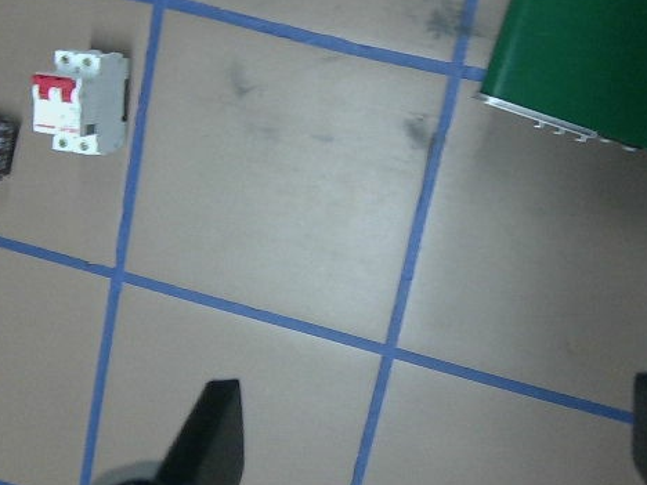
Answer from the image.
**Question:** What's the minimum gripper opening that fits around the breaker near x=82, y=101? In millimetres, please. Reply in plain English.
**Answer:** For the breaker near x=82, y=101, the width is 73 mm.

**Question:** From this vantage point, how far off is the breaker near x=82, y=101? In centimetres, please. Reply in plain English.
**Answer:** In camera coordinates, the breaker near x=82, y=101 has a depth of 47.3 cm.

